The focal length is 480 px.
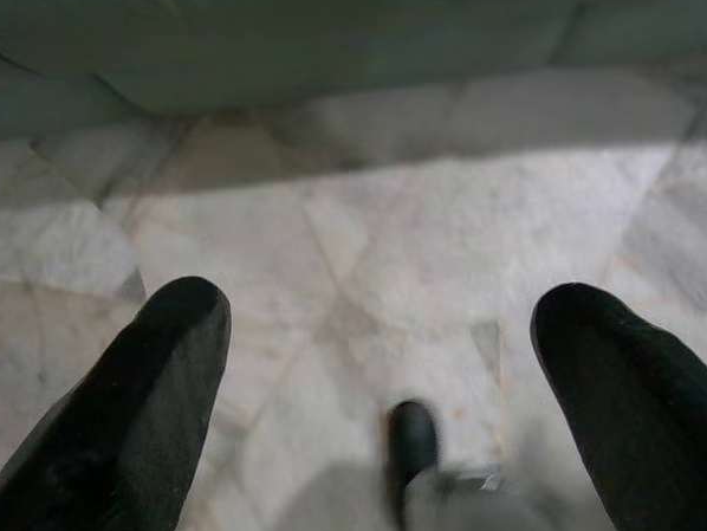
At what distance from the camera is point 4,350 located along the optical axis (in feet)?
2.359

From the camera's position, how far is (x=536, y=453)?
2.042 ft

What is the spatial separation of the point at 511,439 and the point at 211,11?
0.594 m

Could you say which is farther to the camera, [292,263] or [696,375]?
[292,263]

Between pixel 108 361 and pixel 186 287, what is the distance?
2.9cm

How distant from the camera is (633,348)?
0.247 feet

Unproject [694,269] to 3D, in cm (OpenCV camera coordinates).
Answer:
(46.4, 0.5, 64.9)

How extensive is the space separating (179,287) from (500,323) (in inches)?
24.11

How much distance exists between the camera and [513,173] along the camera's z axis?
0.688 meters

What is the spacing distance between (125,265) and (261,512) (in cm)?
40.7

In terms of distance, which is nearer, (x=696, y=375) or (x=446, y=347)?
(x=696, y=375)

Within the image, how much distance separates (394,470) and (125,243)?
1.675 feet

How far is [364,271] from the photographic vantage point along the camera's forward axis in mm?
684

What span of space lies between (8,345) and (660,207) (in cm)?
97.2

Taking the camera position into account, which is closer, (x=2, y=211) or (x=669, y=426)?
(x=669, y=426)

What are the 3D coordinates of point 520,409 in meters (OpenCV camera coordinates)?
(0.222, 0.192, 0.634)

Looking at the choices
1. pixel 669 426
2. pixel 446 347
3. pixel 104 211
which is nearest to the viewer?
pixel 669 426

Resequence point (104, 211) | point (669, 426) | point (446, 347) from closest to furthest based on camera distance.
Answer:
point (669, 426) < point (446, 347) < point (104, 211)

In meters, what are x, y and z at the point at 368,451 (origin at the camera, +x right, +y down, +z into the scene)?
(0.020, 0.251, 0.644)

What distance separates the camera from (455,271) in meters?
0.674

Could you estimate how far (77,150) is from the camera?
770 millimetres

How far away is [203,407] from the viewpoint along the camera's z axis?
91mm

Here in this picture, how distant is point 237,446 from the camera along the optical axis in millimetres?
656
